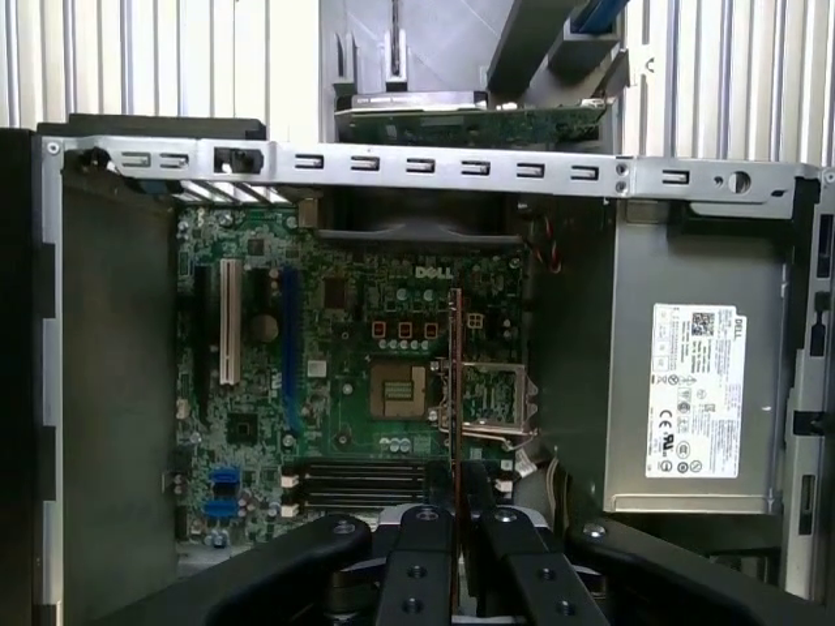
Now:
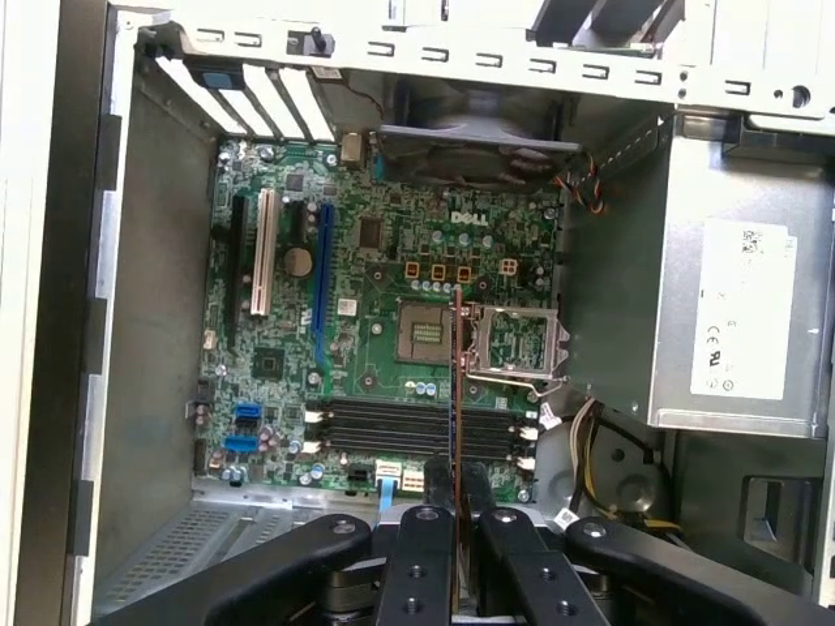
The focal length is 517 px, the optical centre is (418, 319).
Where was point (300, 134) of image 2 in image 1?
[257, 200]
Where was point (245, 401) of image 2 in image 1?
[222, 466]
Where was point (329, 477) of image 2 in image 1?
hidden
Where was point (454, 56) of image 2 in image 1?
[385, 164]
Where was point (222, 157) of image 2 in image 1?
[181, 226]
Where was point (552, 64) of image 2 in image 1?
[485, 165]
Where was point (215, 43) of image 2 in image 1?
[142, 167]
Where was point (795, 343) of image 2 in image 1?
[748, 421]
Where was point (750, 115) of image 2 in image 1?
[691, 203]
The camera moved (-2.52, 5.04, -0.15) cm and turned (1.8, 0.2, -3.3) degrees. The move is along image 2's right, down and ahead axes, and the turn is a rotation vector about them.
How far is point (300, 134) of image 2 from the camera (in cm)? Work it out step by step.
Match in image 1: (257, 200)
Lens distortion: small
With the camera's turn undone = (257, 200) rotated by (-1.8, -0.2, 3.3) degrees = (263, 208)
Shift in y = 208 - 134 = 74 px
Pixels from centre = 208 - 319 = -111 px
Depth = (focal length * move down - pixels from centre * move ahead) / shift = (517 * 5.04 - (-111) * (-0.15)) / 74 = (2605.68 - 16.65) / 74 = 2589.03 / 74 = 35.0 cm
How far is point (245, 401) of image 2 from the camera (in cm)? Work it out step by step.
Match in image 1: (222, 466)
Lens distortion: small
With the camera's turn undone = (222, 466) rotated by (-1.8, -0.2, 3.3) degrees = (209, 472)
Shift in y = 472 - 401 = 71 px
Pixels from centre = 472 - 319 = 153 px
Depth = (focal length * move down - pixels from centre * move ahead) / shift = (517 * 5.04 - 153 * (-0.15)) / 71 = (2605.68 - (-22.95)) / 71 = 2628.63 / 71 = 37.0 cm
